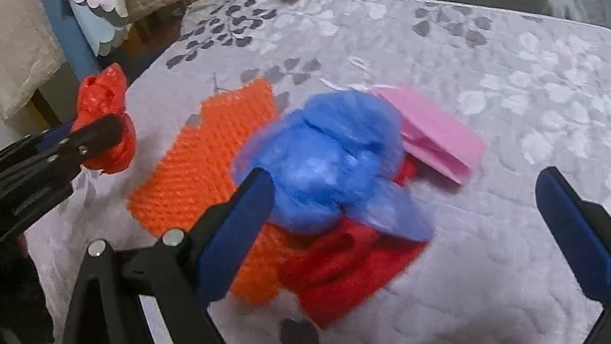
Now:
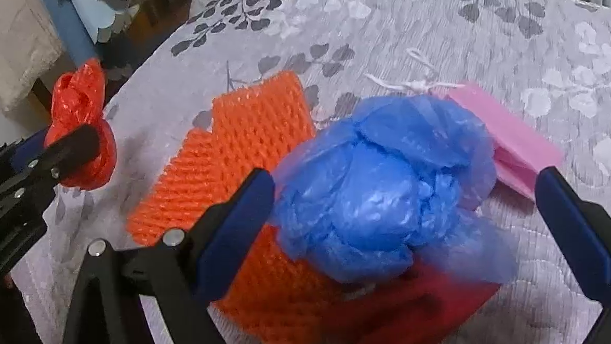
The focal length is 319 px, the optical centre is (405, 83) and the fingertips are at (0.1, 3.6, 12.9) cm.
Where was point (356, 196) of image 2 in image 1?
[298, 162]
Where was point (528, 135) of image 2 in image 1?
[454, 128]
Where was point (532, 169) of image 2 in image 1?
[452, 155]
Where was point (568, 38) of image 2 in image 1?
[510, 47]
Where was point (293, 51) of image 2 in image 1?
[270, 64]
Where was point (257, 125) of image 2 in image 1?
[236, 121]
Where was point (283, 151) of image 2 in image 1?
[253, 137]
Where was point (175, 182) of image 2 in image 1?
[169, 169]
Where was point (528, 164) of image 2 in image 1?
[448, 150]
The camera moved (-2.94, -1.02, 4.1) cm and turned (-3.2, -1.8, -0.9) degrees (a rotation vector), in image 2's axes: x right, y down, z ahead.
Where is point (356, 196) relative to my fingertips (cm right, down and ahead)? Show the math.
Match in image 1: (298, 162)
Lens distortion: small
Corrected for the turn = (298, 162) rotated by (3.2, 1.8, 0.9) degrees = (309, 141)
Parallax in y = 141 - 196 = -55 px
Pixels from centre = 141 - 83 = 58 px
Depth = (focal length * move down - pixels from centre * move ahead) / parallax = (319 * (-1.02) - 58 * 4.1) / (-55) = (-325.38 - 237.8) / (-55) = -563.18 / (-55) = 10.2 cm
Right of the camera: about -1.7 cm
Down from the camera: about 3.8 cm
Offset = (right, down, depth) - fingertips = (-1.7, 3.8, 10.2) - (0.1, 3.6, 12.9) = (-1.8, 0.2, -2.7) cm
Between the fingers? maybe
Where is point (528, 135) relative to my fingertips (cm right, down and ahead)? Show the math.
Match in image 1: (454, 128)
Lens distortion: too large to triangulate
Depth: about 15.5 cm
Right of the camera: about 6.4 cm
Down from the camera: about 2.7 cm
Offset = (right, down, depth) - fingertips = (6.4, 2.7, 15.5) - (0.1, 3.6, 12.9) = (6.3, -0.9, 2.6) cm
Between the fingers? no
